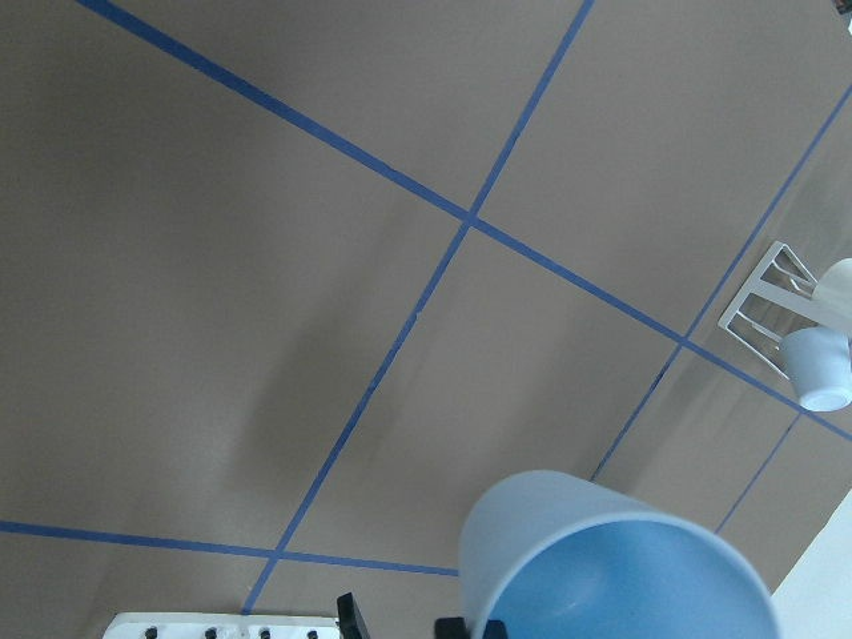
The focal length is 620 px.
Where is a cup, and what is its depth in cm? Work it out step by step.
Pixel: (815, 353)
Opposite edges: (811, 327), (825, 410)
Apparent size = √((825 − 811)² + (410 − 327)²) = 84 px
Real size ≈ 10.0 cm
Distance = focal length × real size / apparent size = 620 × 10.0 / 84 = 73.8 cm
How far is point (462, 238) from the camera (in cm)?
58.3
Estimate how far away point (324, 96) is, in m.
0.471
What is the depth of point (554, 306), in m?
0.674
